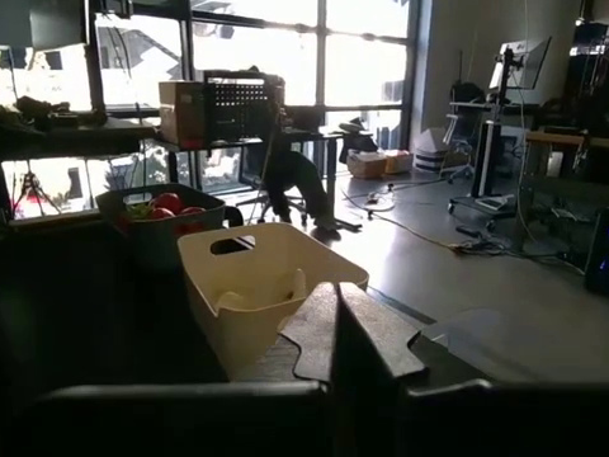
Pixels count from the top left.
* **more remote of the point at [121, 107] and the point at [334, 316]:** The point at [121, 107]
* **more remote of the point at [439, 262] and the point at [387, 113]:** The point at [387, 113]
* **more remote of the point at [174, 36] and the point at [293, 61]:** The point at [293, 61]
